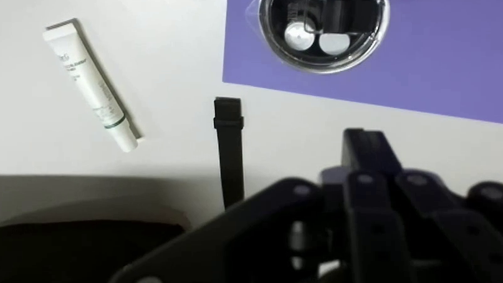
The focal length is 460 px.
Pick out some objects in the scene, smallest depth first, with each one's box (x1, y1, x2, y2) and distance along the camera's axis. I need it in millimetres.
1. white tube: [43, 21, 138, 152]; 421 mm
2. black strap: [214, 97, 244, 208]; 471 mm

